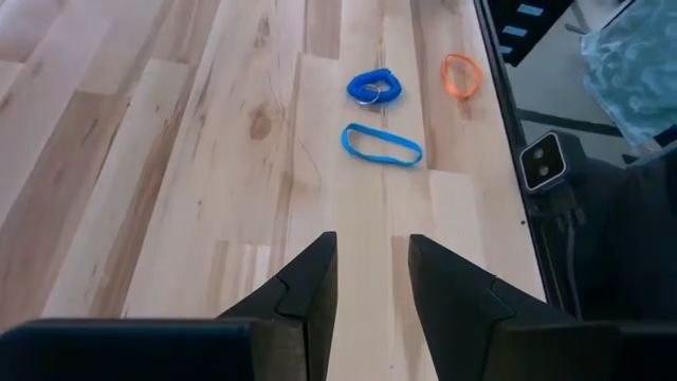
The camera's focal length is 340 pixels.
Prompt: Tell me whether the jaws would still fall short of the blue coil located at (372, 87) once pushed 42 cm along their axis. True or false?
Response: False.

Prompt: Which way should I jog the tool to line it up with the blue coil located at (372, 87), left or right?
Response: right

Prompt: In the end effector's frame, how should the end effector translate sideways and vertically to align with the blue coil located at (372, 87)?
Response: 2.2 cm to the right and 3.8 cm up.

